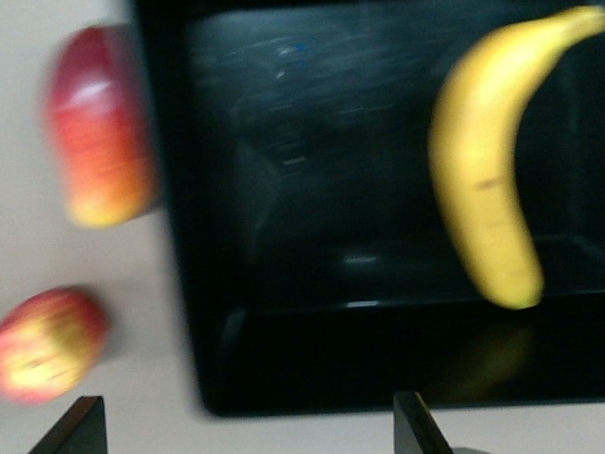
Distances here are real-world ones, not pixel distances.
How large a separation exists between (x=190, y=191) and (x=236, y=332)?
0.119 meters

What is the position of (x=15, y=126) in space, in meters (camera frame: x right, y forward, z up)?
(-0.193, 0.318, 0.067)

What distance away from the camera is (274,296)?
14.50 inches

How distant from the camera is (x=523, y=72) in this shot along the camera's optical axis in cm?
27.7

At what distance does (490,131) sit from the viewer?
0.284 metres

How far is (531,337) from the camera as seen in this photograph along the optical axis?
0.323m

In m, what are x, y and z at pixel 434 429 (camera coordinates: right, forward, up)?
(0.034, 0.128, -0.052)

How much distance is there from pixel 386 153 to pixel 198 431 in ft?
0.932

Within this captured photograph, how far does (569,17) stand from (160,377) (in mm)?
379

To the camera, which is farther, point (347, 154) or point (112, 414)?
point (112, 414)

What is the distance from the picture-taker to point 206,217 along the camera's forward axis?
0.314m

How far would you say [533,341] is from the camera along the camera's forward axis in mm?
319

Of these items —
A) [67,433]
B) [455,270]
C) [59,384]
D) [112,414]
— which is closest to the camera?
[67,433]

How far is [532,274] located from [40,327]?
1.071ft

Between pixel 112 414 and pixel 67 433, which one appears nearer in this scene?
pixel 67 433

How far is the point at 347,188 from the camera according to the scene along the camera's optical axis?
0.336 metres

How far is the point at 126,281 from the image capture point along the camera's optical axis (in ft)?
1.194

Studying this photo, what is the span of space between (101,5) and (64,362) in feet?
0.756

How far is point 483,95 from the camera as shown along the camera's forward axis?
0.915ft

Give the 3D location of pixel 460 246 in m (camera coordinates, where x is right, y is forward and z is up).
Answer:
(0.112, 0.353, -0.014)

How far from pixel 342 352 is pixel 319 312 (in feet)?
0.165

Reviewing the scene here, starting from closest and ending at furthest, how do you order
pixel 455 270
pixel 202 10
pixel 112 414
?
1. pixel 202 10
2. pixel 455 270
3. pixel 112 414

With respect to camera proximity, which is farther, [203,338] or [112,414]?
[112,414]
